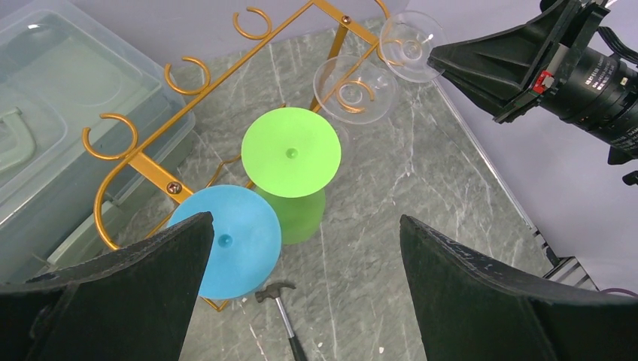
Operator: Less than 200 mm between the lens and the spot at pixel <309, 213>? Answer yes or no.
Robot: no
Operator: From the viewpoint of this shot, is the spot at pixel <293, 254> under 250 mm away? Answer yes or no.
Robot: no
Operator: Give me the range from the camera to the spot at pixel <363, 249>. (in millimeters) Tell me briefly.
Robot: Roughly 596 mm from the viewpoint.
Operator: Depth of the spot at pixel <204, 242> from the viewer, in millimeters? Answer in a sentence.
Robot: That's 140 mm.
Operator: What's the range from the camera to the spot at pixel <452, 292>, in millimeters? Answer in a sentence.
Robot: It's roughly 89 mm from the lens.
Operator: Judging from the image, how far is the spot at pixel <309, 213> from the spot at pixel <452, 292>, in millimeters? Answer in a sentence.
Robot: It's about 245 mm.
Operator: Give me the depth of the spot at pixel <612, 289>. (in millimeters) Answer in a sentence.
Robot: It's roughly 664 mm from the lens.
